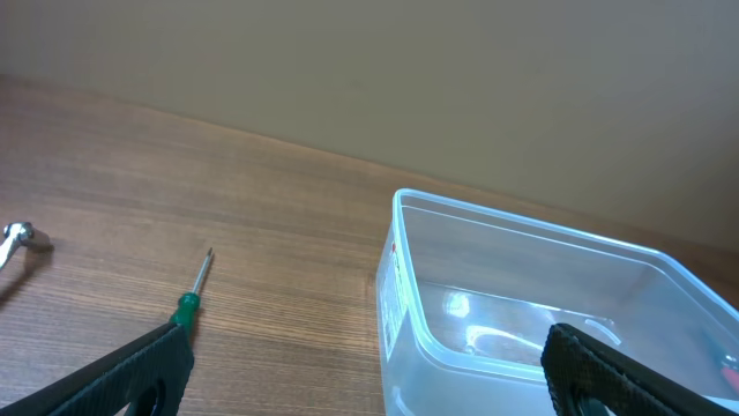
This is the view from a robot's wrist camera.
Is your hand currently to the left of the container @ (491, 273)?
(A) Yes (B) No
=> (A)
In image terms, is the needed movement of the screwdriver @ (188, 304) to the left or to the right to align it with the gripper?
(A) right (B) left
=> (A)
